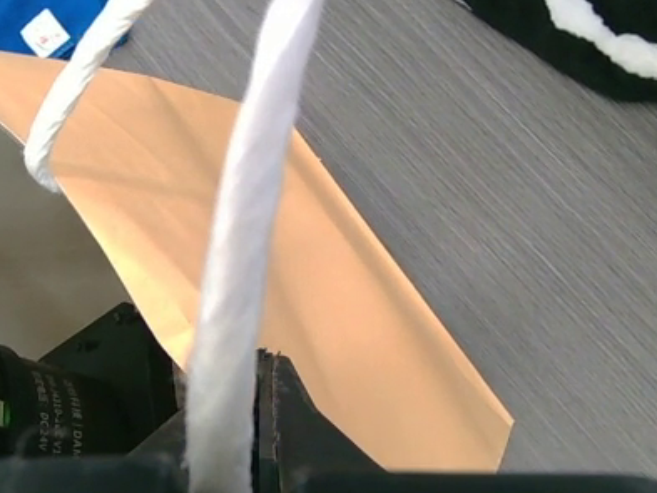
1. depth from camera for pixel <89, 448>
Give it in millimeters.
168mm
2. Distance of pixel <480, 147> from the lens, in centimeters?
44cm
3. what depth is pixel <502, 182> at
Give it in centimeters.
43cm
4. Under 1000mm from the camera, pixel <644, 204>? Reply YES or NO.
YES
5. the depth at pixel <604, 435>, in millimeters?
392mm
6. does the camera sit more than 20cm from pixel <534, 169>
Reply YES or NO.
YES
